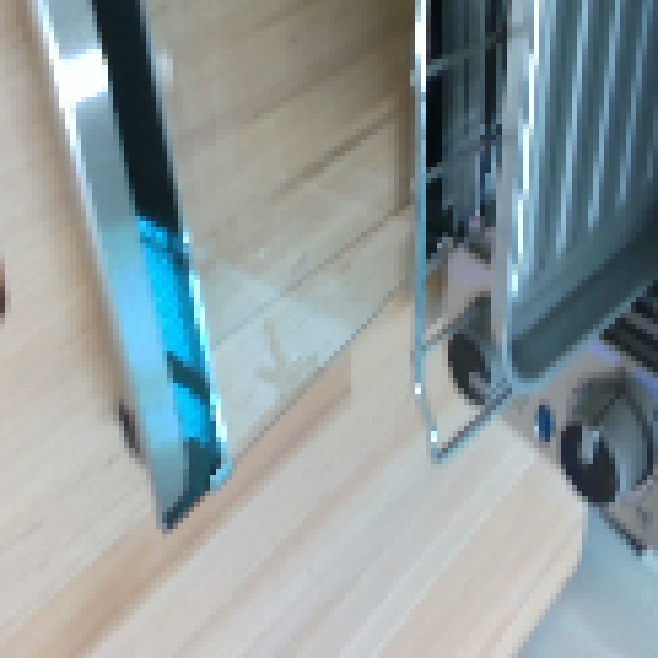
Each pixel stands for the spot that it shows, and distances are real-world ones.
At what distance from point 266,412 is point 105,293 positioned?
0.127m

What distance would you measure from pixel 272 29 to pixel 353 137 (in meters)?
0.060

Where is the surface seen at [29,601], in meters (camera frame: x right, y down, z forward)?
(-0.119, 0.081, 0.269)

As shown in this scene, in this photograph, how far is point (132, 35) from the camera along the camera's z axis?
0.185m

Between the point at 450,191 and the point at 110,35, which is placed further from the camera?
the point at 450,191

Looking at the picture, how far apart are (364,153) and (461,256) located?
0.220 ft

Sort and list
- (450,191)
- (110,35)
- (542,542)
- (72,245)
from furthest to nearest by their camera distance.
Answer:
(542,542), (450,191), (72,245), (110,35)

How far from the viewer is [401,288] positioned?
1.202 feet

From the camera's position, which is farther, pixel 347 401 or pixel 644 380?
pixel 347 401

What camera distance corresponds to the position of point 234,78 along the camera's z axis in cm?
25.4

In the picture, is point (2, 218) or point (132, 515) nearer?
point (2, 218)

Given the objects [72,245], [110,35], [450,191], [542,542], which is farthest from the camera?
[542,542]

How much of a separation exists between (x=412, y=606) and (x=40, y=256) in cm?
35.2

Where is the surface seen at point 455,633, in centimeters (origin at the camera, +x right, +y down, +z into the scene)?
(10.5, 19.0, 55.8)

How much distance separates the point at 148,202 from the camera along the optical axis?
0.210 meters

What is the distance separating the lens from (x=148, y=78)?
0.627ft

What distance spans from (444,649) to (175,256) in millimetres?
422

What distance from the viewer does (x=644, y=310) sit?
0.288 m

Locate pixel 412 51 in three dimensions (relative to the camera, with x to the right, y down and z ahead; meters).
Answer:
(0.039, -0.097, 0.312)

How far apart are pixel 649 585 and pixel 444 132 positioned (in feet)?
2.069

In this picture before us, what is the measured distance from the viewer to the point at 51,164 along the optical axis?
0.223 m

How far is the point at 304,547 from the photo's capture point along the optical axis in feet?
1.251

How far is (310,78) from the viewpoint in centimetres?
27.8
